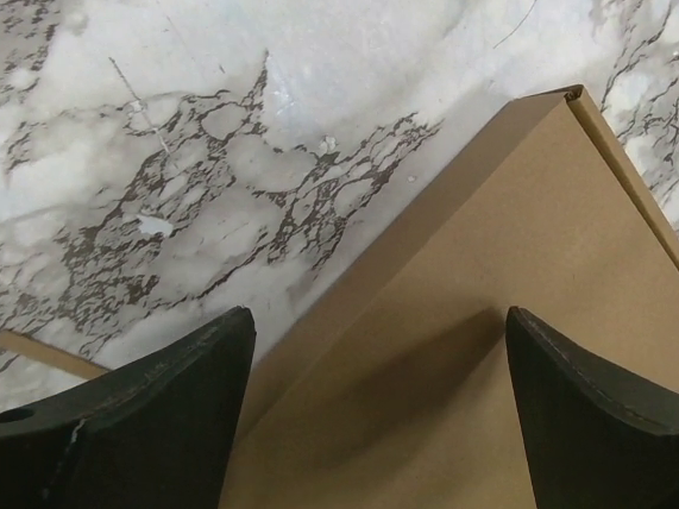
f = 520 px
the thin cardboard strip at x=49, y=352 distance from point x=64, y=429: 0.09 m.
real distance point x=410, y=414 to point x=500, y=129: 0.09 m.
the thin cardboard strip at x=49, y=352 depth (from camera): 0.15 m.
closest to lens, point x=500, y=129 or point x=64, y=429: Point x=64, y=429.
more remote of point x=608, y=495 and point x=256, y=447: Point x=256, y=447.
